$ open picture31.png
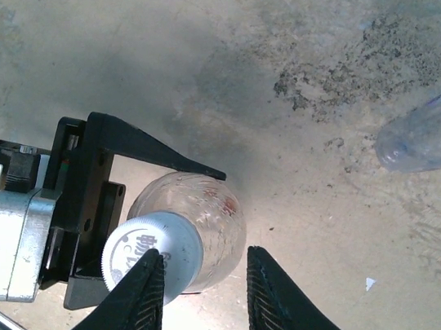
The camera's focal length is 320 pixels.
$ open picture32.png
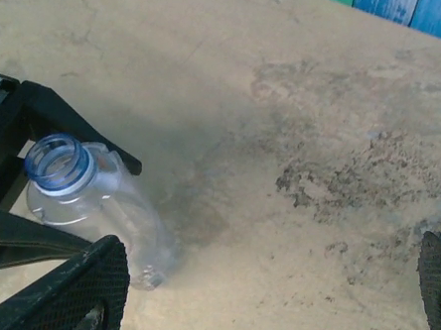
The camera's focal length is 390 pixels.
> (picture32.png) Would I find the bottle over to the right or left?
left
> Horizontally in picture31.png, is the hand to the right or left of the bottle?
left
